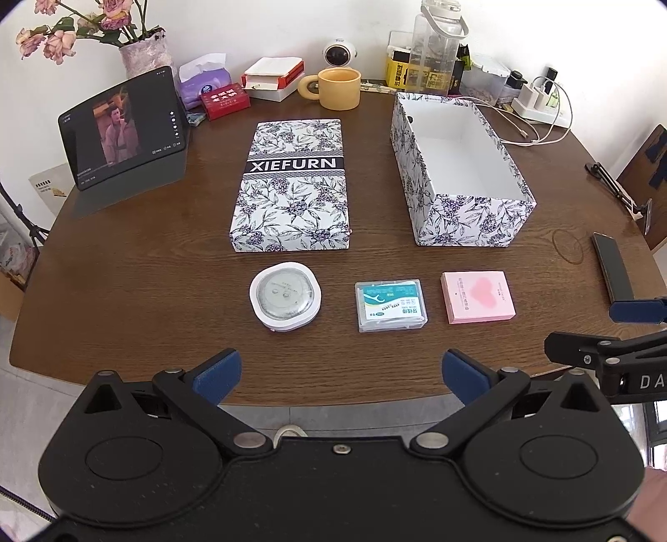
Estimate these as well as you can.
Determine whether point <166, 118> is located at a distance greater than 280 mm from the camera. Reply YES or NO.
YES
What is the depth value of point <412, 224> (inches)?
17.4
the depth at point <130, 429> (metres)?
0.054
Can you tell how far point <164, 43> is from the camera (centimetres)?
49.1
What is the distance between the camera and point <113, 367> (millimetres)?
322
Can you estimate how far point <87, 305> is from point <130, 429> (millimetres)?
467
